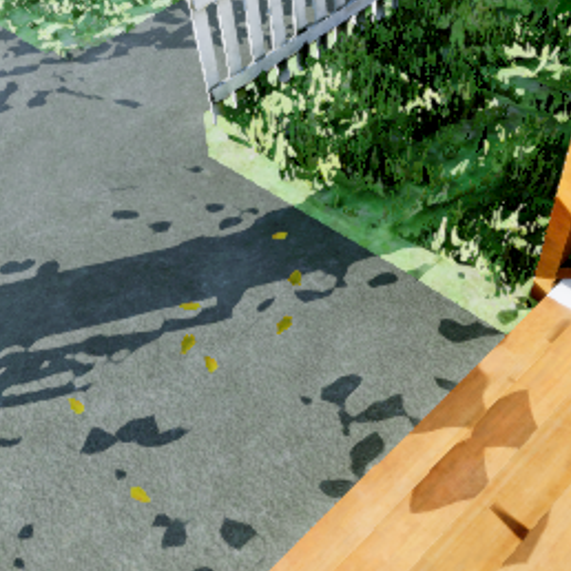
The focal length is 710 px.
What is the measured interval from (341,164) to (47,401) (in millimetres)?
2011

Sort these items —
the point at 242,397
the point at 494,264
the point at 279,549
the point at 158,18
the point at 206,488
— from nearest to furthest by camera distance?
the point at 279,549
the point at 206,488
the point at 242,397
the point at 494,264
the point at 158,18

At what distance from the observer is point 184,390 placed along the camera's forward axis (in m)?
3.13

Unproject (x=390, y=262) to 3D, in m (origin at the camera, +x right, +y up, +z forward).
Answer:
(0.52, 0.10, 3.51)

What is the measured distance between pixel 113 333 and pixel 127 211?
2.94ft

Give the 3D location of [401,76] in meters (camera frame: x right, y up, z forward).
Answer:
(0.71, 1.26, 4.38)

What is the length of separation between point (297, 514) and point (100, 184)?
243 centimetres

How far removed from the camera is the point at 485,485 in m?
2.39

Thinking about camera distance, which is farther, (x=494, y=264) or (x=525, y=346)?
(x=494, y=264)

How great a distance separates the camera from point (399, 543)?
2292 millimetres

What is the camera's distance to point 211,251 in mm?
3721

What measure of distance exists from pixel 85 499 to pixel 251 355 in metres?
0.94

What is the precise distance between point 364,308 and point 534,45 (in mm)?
2377

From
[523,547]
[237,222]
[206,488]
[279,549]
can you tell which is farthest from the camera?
[237,222]

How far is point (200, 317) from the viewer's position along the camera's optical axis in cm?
341

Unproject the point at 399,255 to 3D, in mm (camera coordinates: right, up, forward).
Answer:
(565, 137, 3530)

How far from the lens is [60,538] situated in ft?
8.93

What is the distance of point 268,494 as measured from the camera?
9.01 ft

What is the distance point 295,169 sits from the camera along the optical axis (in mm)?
4001

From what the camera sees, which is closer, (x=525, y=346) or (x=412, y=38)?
(x=525, y=346)

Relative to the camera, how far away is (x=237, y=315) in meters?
3.39

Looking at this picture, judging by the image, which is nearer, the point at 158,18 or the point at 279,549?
the point at 279,549

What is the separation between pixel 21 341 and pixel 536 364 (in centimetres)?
239
